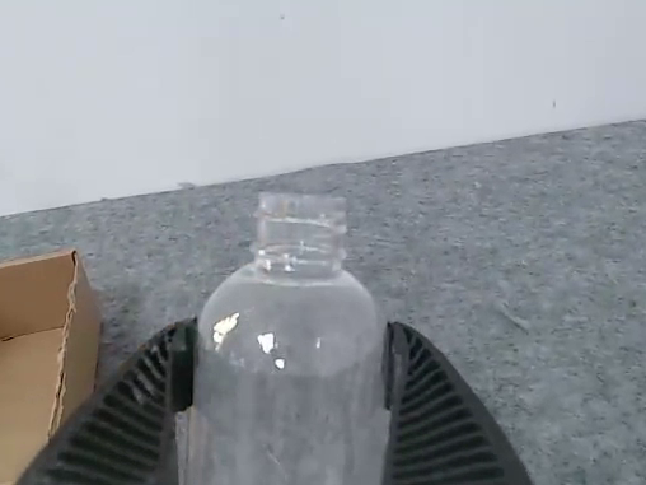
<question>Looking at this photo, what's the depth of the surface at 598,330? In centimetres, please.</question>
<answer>Its depth is about 30.0 cm.</answer>
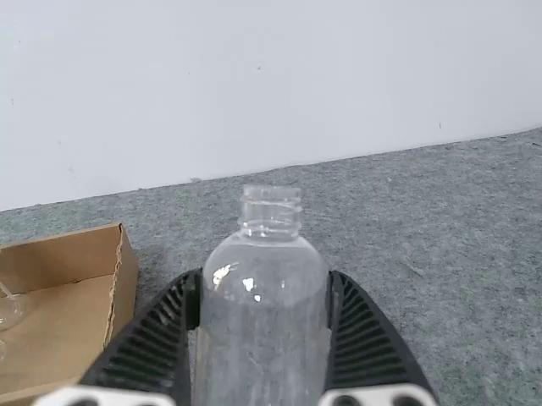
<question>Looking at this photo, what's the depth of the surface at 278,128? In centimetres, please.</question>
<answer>Its depth is about 46.0 cm.</answer>
